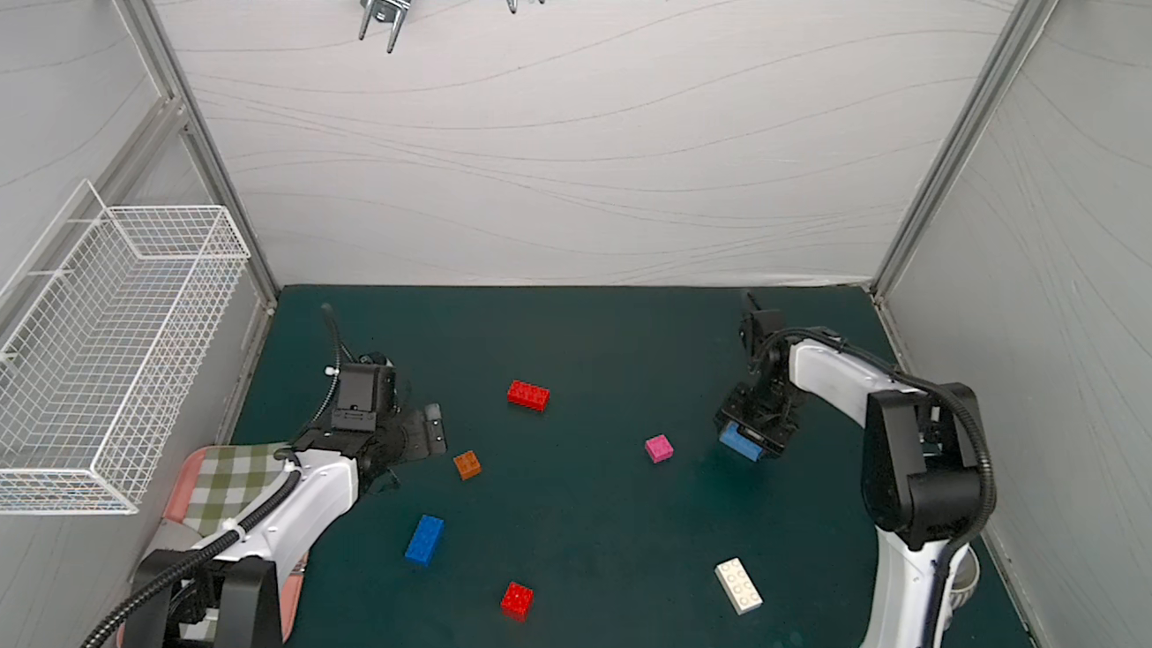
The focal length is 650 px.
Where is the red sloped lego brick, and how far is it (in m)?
(534, 396), 1.068 m
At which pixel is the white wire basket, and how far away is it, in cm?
(48, 402), 67.8 cm
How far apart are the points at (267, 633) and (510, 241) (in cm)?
84.2
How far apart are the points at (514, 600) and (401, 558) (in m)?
0.17
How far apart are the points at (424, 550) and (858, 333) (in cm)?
86.8
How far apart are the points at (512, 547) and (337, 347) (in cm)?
36.6
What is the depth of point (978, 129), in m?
0.99
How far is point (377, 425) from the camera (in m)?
0.71
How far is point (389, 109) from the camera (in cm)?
99.3
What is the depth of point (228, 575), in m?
0.46
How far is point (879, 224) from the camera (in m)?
1.17
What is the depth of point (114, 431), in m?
0.57
